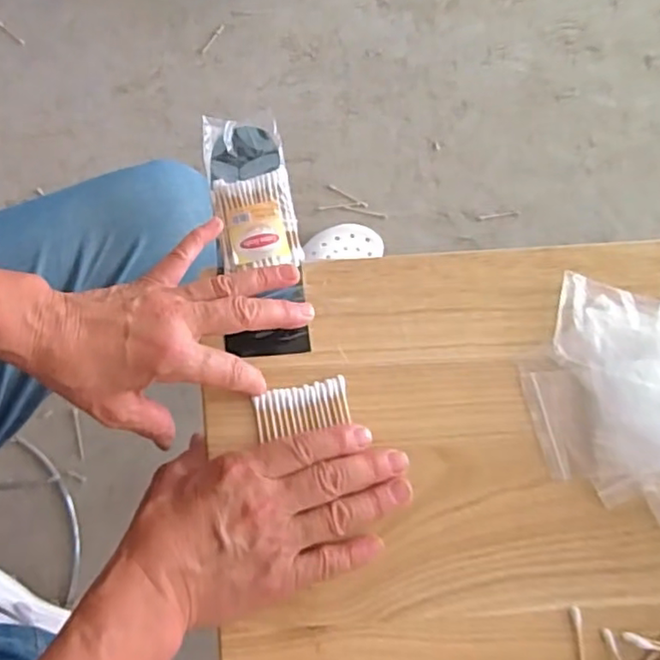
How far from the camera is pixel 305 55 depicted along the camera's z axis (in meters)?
1.082

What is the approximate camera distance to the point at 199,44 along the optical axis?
103.3 cm

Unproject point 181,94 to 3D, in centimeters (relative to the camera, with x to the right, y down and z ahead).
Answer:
(-26.6, -42.6, 100.6)

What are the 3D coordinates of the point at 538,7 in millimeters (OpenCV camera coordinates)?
(417, -658, 1227)

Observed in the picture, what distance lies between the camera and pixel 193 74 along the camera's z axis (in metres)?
1.023

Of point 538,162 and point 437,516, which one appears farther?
point 538,162

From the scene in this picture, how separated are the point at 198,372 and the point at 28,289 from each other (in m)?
0.113

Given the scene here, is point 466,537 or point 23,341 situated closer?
point 23,341

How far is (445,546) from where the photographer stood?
438mm

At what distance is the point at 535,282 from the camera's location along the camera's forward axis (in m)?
0.494

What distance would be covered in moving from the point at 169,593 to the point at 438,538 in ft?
0.566

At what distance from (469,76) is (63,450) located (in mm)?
961

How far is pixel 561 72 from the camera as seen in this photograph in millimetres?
1188

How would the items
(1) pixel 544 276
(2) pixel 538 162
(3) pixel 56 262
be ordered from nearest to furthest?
1. (3) pixel 56 262
2. (1) pixel 544 276
3. (2) pixel 538 162

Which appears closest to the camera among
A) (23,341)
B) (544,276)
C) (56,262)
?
(23,341)

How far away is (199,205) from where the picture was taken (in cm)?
48.6

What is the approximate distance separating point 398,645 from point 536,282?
259 millimetres

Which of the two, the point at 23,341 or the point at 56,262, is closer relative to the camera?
the point at 23,341

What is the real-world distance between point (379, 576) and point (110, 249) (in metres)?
0.283

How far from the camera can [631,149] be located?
1.167 m

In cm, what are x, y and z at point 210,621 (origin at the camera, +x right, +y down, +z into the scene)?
(-7.5, 16.3, 38.5)

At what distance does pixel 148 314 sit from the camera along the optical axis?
1.163 feet

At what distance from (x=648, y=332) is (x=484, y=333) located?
0.108 m
